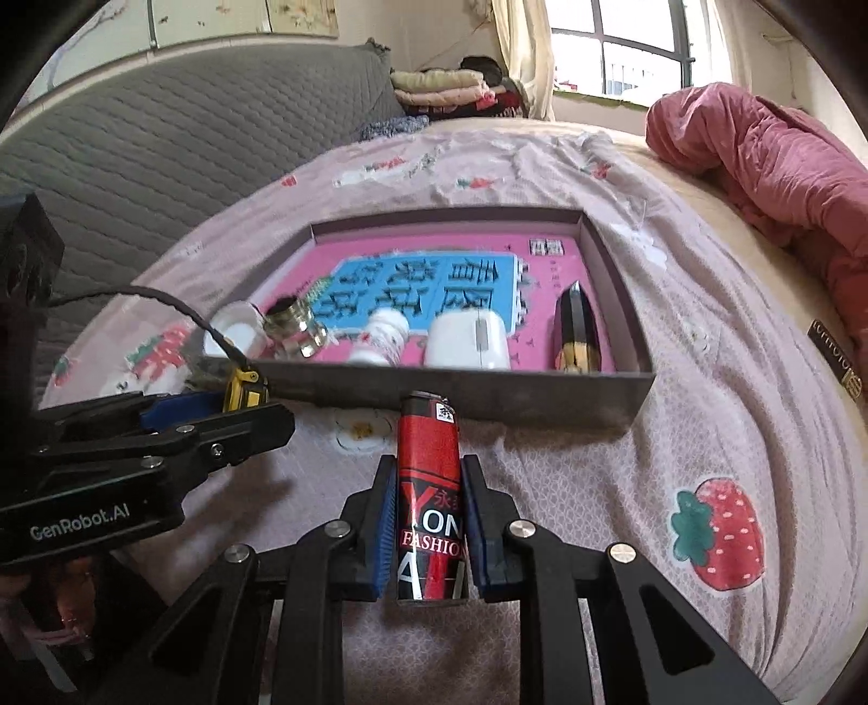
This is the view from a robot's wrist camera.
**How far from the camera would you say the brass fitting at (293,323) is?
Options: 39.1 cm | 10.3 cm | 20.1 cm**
20.1 cm

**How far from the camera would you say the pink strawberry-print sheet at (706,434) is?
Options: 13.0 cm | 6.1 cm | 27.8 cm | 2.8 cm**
13.0 cm

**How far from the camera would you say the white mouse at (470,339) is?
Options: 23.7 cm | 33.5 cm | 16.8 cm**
16.8 cm

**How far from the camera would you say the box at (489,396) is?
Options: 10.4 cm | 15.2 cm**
15.2 cm

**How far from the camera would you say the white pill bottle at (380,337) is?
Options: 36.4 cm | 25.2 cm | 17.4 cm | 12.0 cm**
17.4 cm

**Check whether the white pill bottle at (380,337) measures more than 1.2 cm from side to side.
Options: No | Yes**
Yes

